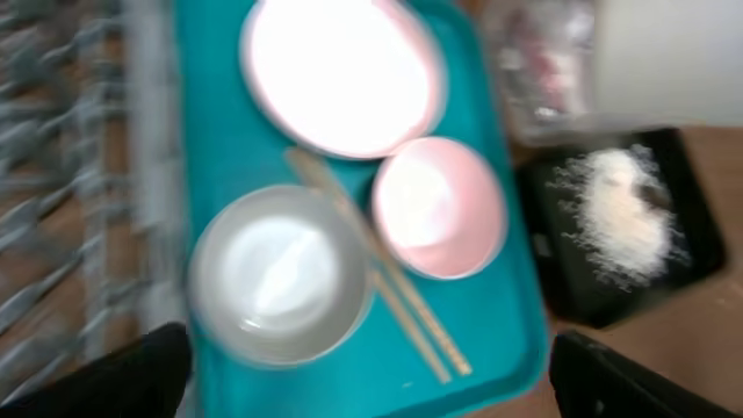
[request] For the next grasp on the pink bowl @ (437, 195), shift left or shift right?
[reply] right
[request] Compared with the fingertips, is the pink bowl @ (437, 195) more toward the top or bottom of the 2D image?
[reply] top
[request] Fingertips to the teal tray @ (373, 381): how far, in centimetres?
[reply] 23.4
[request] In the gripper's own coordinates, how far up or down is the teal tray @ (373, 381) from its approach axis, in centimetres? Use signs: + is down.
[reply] 18.6
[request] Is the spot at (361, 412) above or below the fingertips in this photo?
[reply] below
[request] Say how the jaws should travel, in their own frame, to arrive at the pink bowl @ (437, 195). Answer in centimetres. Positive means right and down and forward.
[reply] 5.8, 6.5, 23.9
